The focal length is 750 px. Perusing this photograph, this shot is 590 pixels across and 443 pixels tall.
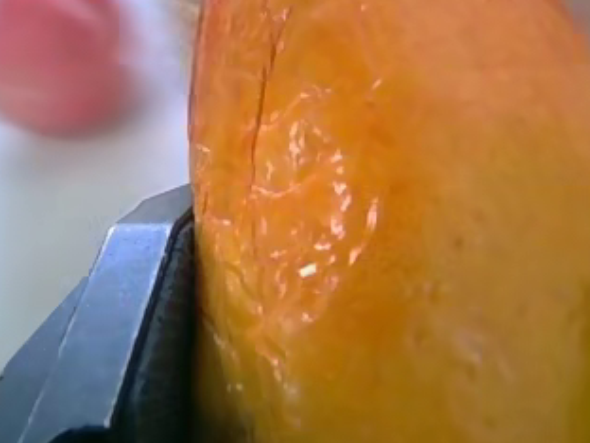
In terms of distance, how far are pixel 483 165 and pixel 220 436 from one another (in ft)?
0.11

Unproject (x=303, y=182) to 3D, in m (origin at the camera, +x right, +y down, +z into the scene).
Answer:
(0.001, -0.004, 0.067)

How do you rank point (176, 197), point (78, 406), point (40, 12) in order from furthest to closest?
point (40, 12)
point (176, 197)
point (78, 406)

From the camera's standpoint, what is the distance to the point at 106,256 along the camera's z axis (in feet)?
0.25

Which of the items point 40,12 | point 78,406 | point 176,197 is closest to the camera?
point 78,406

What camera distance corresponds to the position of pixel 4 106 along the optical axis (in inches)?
12.15

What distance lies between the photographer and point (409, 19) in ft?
0.23

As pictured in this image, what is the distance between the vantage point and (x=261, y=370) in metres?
0.07

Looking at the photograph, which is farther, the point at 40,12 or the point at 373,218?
the point at 40,12

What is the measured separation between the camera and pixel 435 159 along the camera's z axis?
0.211 feet

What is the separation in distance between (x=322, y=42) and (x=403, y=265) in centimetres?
2.4

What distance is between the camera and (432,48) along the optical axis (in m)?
0.07

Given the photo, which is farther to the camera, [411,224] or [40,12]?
[40,12]

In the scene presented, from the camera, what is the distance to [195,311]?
0.245ft

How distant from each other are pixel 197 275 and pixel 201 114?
17 millimetres

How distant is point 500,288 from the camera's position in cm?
6.3

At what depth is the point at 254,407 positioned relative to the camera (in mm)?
67

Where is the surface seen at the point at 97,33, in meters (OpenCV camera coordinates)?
(-0.080, -0.077, 0.304)

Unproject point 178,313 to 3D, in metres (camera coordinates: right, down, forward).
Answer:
(-0.011, 0.008, 0.072)

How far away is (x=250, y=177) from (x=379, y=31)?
0.061 feet

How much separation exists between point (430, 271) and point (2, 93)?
0.917ft
